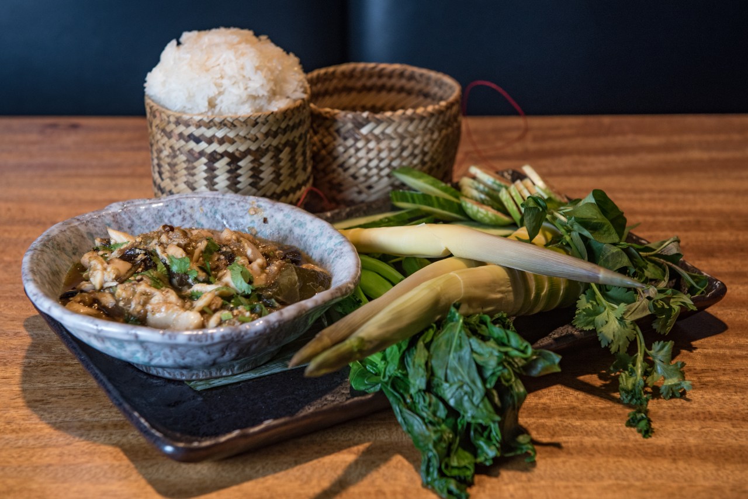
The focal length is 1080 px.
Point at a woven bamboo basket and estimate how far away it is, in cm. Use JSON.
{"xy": [230, 152], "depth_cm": 65.9}
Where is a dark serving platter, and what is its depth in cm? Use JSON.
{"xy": [270, 394], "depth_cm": 52.7}
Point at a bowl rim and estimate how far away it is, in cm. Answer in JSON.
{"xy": [173, 335], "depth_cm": 48.5}
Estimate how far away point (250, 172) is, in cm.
67.2
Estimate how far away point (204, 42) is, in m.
0.689
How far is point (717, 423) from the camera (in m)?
0.536
